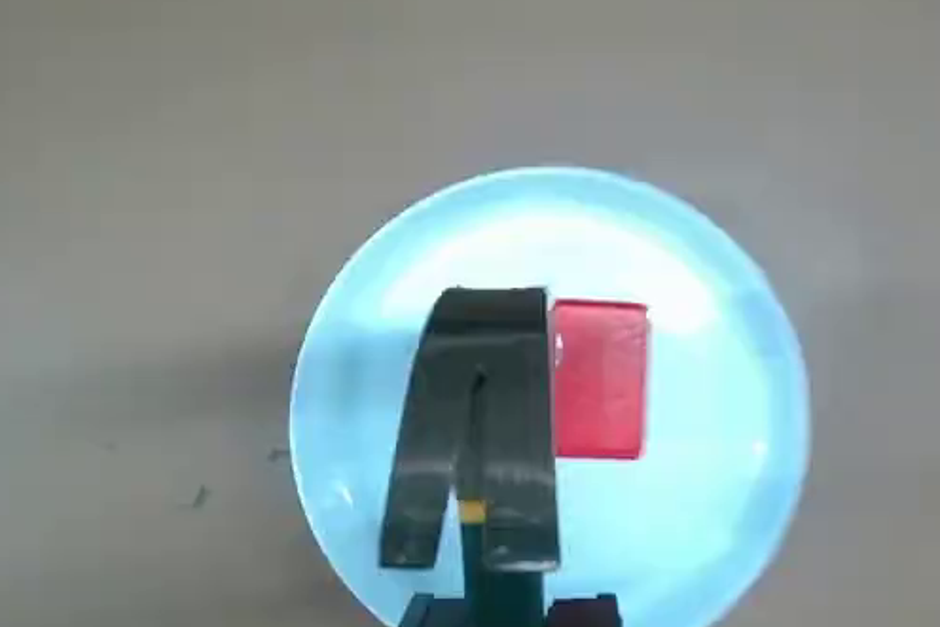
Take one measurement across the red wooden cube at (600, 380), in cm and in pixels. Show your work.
Physical size ≈ 5.1 cm
Endpoints: (600, 300), (600, 459)
Size in the image = 459 − 300 = 159 px
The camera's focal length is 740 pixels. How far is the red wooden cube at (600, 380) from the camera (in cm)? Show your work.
Depth = focal length × physical size / size in the image = 740 × 5.1 / 159 = 23.7 cm
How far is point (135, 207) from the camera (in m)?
0.268
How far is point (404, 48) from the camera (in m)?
0.270
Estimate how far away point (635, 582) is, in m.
0.286
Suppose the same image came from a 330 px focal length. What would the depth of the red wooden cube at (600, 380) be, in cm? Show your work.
Depth = focal length × physical size / size in the image = 330 × 5.1 / 159 = 10.6 cm
